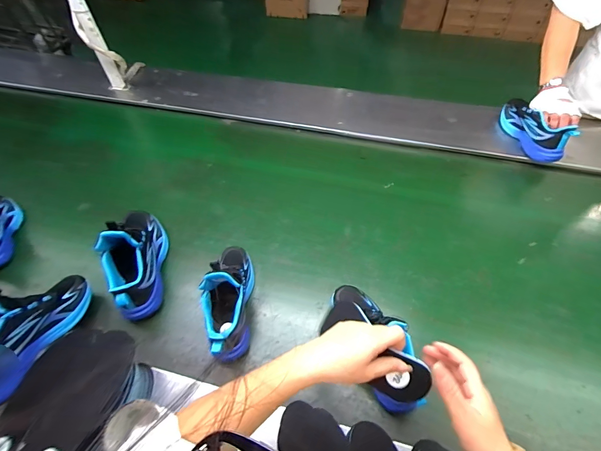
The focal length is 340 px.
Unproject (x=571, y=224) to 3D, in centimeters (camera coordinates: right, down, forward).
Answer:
(69.2, -0.2, 86.0)

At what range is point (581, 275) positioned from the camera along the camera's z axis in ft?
2.511

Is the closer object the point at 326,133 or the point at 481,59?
the point at 326,133

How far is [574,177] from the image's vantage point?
1.011 meters

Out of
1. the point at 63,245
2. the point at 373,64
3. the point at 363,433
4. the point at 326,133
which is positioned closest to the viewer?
the point at 363,433

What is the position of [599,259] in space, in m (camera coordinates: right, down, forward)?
(0.703, 0.079, 0.792)

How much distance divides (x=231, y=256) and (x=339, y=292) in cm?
25.0

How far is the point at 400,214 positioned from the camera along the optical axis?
88.5cm

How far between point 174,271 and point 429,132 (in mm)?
911

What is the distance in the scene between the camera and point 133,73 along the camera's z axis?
1311mm

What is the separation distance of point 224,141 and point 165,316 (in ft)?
1.972

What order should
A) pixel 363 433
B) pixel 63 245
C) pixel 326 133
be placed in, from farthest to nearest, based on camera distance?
pixel 326 133 > pixel 63 245 > pixel 363 433

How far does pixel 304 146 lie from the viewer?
1.034 m

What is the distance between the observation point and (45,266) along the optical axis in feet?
2.635

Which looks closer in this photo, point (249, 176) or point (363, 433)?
point (363, 433)

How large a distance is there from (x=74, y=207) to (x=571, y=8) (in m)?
1.389

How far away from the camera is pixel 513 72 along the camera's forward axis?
230.8 cm

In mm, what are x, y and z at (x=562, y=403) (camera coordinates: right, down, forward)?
(479, 325, 614)

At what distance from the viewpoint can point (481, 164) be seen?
35.62 inches

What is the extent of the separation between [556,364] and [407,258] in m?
0.340

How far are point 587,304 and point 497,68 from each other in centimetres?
216.6

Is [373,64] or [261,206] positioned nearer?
[261,206]

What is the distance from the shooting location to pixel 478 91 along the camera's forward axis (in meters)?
2.296
